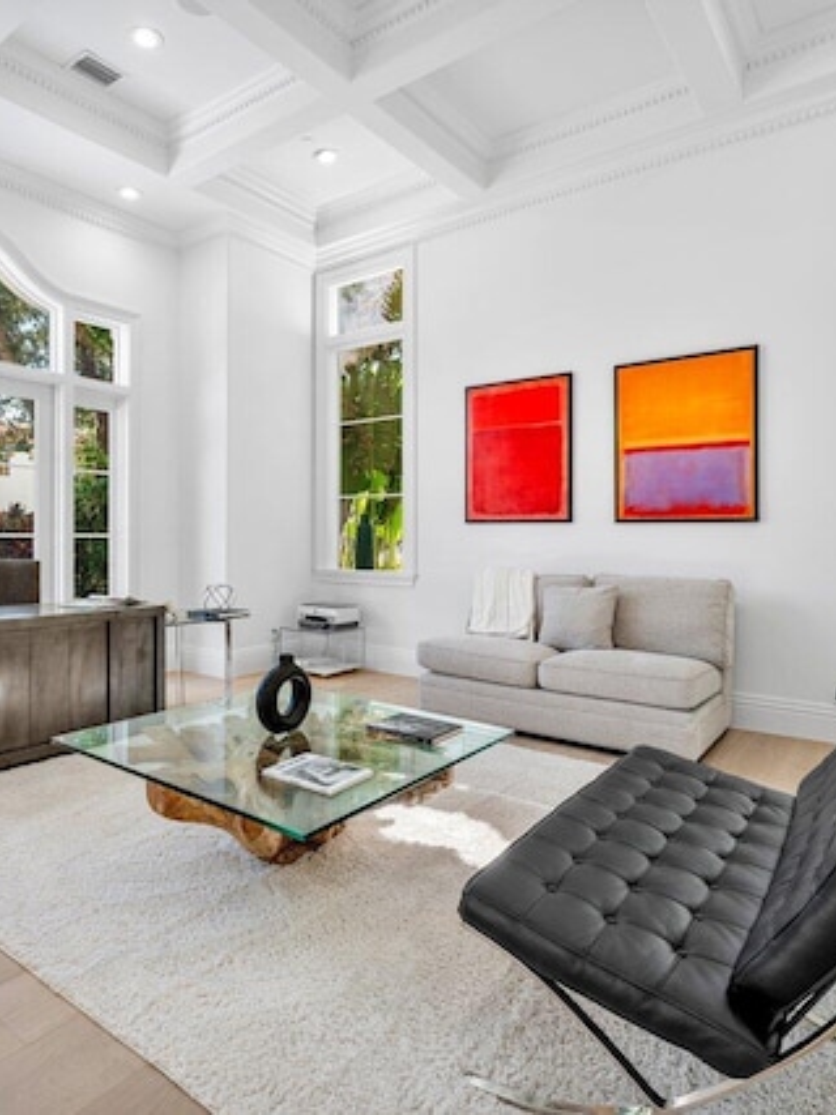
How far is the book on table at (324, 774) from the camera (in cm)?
226.6
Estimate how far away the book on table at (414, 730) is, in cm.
274.0
